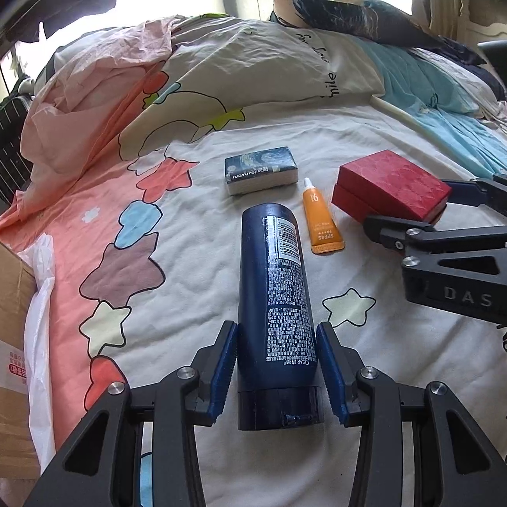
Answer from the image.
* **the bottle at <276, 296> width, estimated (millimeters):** 36
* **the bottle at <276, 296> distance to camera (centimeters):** 11
